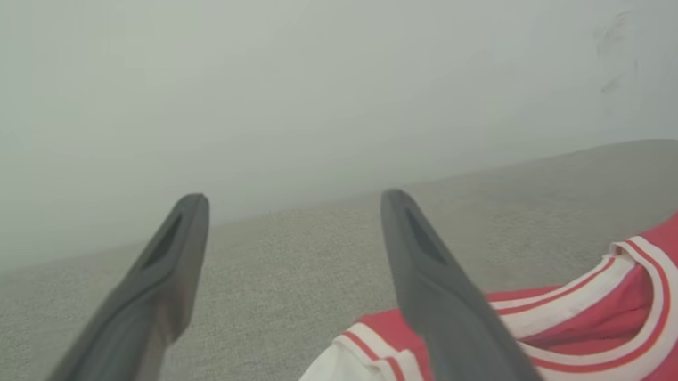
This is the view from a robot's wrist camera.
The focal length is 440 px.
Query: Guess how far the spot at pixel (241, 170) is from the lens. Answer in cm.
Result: Roughly 59.5 cm from the viewpoint.
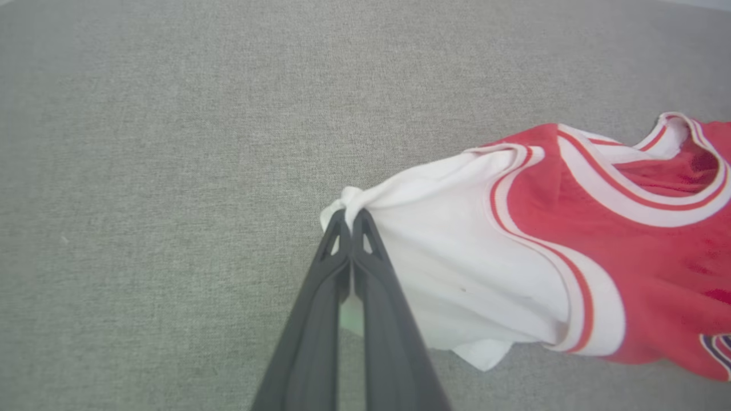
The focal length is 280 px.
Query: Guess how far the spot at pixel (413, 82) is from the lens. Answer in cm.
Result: Roughly 20.7 cm from the viewpoint.
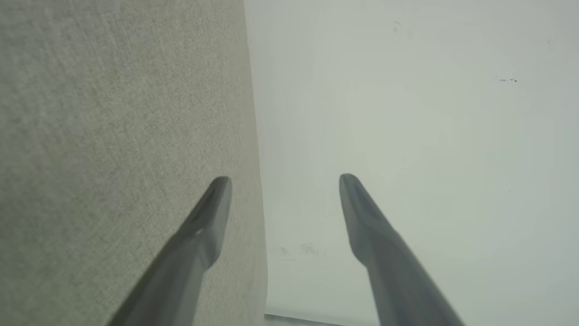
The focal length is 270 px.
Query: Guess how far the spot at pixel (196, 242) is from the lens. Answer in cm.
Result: Roughly 7.7 cm from the viewpoint.
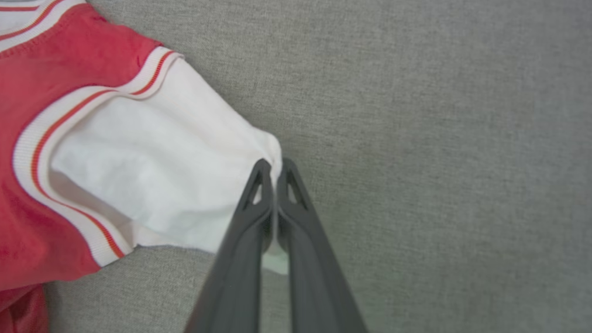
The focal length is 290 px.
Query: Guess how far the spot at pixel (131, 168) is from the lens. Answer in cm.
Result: Roughly 12.6 cm from the viewpoint.
